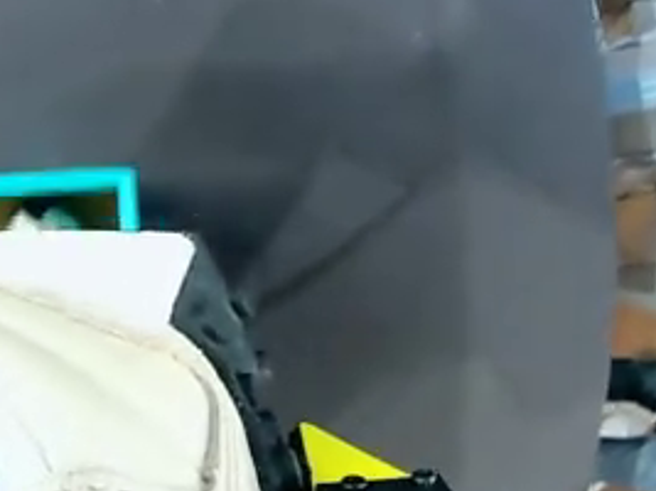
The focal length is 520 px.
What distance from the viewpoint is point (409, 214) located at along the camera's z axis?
1.766 feet

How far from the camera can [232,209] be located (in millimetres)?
466

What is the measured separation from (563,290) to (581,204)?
116 millimetres

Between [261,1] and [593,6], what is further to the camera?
[593,6]

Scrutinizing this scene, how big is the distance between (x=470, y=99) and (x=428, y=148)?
3.38 inches

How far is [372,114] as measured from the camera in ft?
1.690

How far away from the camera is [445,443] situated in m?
0.583

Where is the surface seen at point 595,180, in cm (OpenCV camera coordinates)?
(37.7, -8.6, 65.5)

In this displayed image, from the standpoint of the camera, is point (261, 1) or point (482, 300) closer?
point (261, 1)

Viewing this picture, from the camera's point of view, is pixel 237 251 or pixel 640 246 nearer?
pixel 237 251

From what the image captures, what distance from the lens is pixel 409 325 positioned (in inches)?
21.53

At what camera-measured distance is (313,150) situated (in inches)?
19.39

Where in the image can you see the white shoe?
[60,460]

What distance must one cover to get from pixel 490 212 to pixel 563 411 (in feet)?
1.059

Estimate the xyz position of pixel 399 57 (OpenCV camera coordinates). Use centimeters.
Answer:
(7.9, -19.7, 52.4)

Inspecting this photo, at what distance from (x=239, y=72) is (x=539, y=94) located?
383 mm

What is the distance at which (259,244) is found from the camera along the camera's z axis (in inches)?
18.82

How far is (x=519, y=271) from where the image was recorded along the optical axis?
0.605 meters
